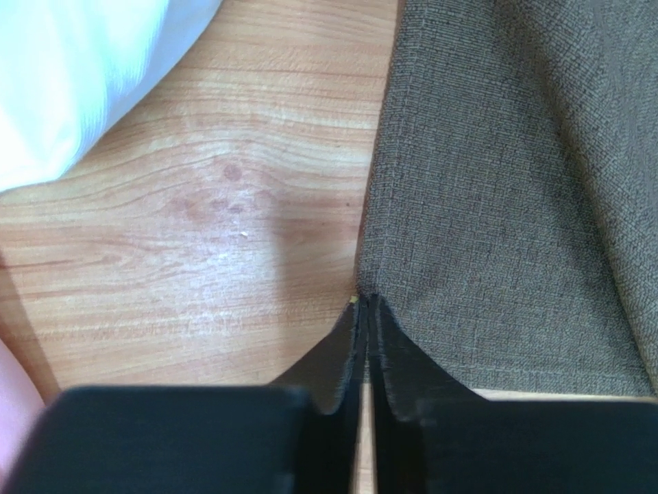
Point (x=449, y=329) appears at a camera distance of 0.15 metres.
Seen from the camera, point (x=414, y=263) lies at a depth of 0.15 metres.
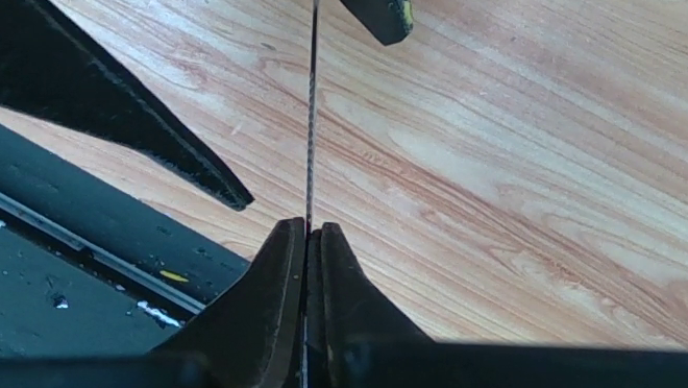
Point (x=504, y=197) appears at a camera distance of 0.26 metres.
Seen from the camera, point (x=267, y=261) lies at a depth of 0.12 metres.
